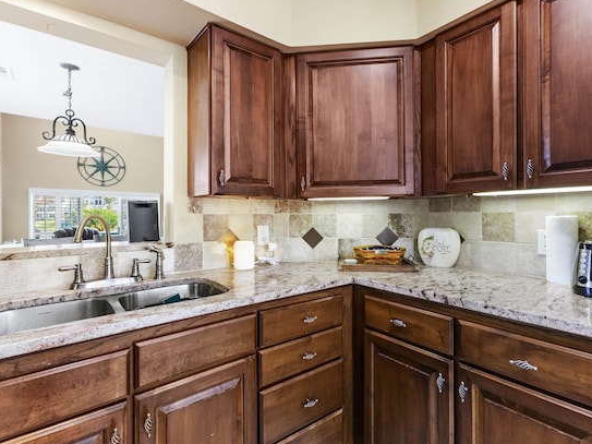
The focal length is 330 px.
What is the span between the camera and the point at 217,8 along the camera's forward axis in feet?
4.89

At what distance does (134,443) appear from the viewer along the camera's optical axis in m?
1.00

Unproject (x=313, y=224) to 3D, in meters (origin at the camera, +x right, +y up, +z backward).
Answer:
(0.12, -0.01, -2.17)

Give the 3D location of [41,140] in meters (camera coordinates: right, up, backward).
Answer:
(-4.33, 1.40, -5.72)

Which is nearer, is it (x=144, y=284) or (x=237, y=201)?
(x=144, y=284)

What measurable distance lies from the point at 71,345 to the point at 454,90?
176 cm

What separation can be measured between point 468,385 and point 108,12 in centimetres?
209

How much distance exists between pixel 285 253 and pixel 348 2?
146 centimetres

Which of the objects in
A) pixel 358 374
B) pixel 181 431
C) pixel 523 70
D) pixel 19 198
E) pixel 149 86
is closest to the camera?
pixel 181 431

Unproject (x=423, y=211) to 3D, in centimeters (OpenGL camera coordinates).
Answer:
(80, 7, -208)

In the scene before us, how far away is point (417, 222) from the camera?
2.11 metres

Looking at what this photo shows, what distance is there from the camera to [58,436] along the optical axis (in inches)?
34.3

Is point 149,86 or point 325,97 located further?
point 149,86

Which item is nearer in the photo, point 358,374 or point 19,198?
point 358,374

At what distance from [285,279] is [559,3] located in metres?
1.52

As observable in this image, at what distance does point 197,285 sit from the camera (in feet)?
5.36

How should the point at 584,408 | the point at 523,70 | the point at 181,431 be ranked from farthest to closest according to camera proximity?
the point at 523,70 → the point at 181,431 → the point at 584,408

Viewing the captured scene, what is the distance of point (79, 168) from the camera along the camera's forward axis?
19.4 feet

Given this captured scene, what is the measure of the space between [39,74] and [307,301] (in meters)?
3.35

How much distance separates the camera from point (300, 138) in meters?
1.82

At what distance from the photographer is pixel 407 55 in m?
1.69

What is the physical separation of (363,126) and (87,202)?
5917 millimetres

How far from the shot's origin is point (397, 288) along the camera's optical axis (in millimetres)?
1395
